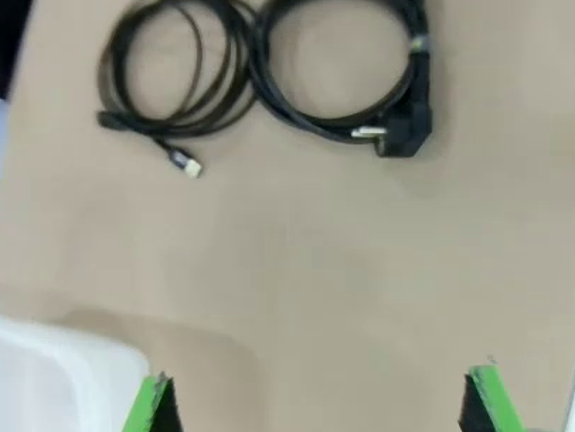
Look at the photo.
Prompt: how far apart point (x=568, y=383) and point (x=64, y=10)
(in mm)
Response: 613 mm

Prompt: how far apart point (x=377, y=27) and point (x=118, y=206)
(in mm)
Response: 281 mm

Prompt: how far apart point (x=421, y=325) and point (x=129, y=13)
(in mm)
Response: 396 mm

